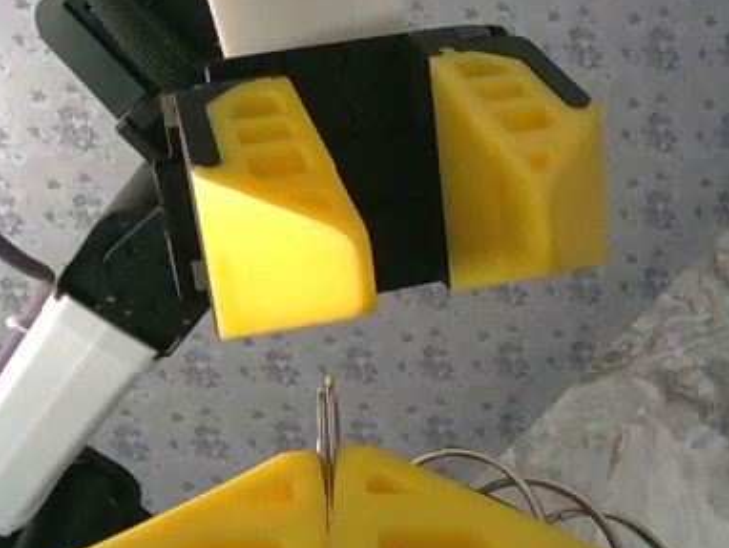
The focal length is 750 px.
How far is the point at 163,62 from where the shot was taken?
0.245 metres

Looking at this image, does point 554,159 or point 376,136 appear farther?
point 376,136

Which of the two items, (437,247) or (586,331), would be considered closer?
(437,247)

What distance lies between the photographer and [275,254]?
12.7 centimetres

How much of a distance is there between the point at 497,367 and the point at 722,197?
1.031ft

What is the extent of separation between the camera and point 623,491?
67.3 centimetres

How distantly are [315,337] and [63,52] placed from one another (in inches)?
22.74

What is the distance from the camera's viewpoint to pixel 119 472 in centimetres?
47.6

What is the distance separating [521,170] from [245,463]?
769 mm

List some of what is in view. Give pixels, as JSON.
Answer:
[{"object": "keyring", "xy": [321, 411]}]

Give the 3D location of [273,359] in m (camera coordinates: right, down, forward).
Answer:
(-0.099, 0.092, 0.816)

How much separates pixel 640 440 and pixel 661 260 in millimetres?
248

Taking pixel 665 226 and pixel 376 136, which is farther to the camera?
pixel 665 226

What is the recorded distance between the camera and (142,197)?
0.997ft

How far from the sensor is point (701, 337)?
717 millimetres

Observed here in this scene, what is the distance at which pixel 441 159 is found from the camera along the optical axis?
0.176m

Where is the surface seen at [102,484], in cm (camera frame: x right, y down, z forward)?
(-16.3, 13.0, 46.5)

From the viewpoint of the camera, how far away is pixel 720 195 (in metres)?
0.846
